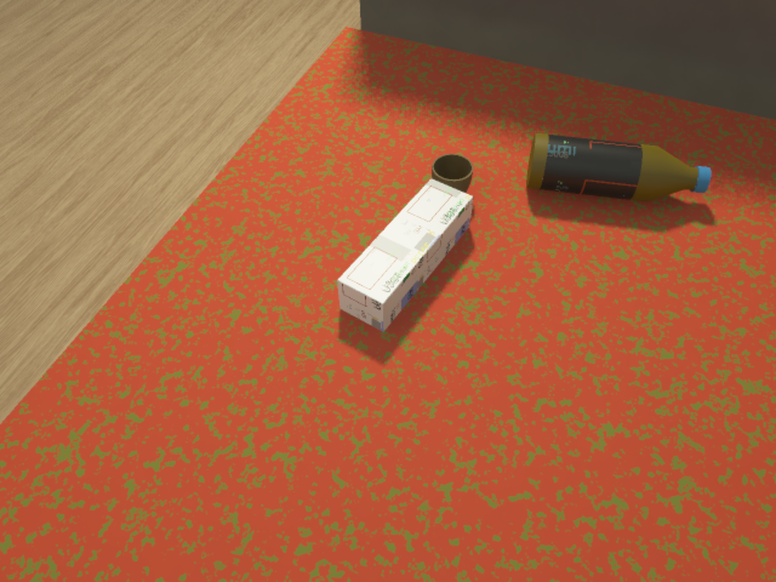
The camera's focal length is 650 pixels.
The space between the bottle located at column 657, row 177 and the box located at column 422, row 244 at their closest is 8.4 centimeters.
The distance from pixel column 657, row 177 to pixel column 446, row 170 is 23.9 centimeters.
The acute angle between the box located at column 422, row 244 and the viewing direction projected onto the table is 34°.
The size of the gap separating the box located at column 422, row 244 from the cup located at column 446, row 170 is 1.1 centimeters.
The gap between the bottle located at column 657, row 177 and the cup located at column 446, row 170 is 6.6 centimeters.
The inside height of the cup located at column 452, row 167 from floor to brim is 3.7 centimeters.
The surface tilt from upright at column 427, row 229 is 90°.
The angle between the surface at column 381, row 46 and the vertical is 90°.
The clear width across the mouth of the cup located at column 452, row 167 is 4.4 centimeters.
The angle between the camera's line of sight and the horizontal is 51°.
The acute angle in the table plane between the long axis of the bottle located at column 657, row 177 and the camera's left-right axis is 10°.
